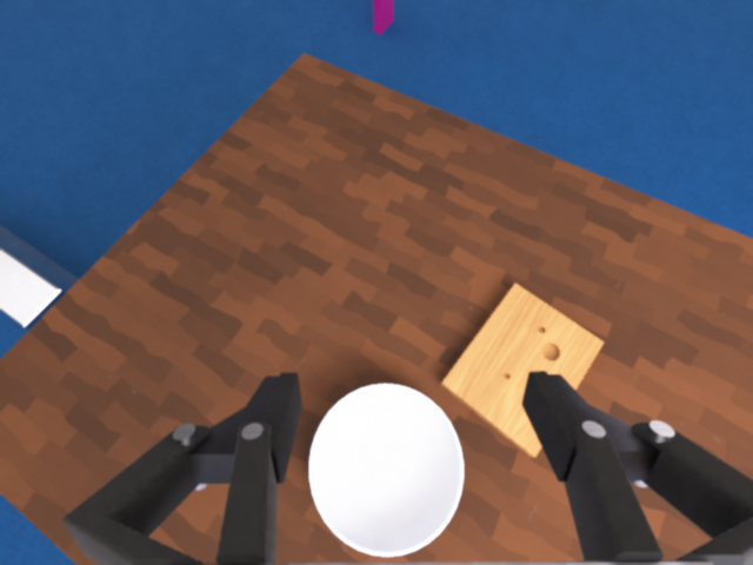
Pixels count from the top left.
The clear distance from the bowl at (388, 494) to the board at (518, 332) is 37 mm.
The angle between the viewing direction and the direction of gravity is 23°.
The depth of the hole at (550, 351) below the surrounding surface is 8 mm.
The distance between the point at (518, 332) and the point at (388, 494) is 261 mm.
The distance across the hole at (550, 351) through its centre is 24 mm.
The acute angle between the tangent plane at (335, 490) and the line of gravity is 50°.
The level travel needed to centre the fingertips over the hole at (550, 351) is 232 mm.
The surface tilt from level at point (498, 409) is 0°.
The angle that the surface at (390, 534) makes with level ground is 49°.
